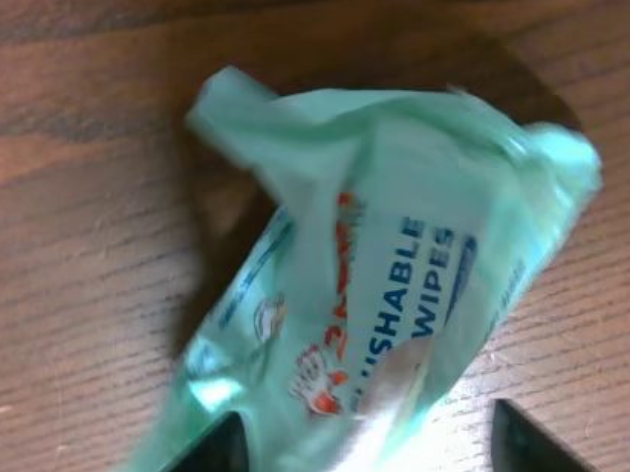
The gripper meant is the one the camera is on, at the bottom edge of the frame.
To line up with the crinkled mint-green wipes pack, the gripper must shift right.
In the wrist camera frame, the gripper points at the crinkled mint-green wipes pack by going up.
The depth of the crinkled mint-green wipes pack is 3 inches.
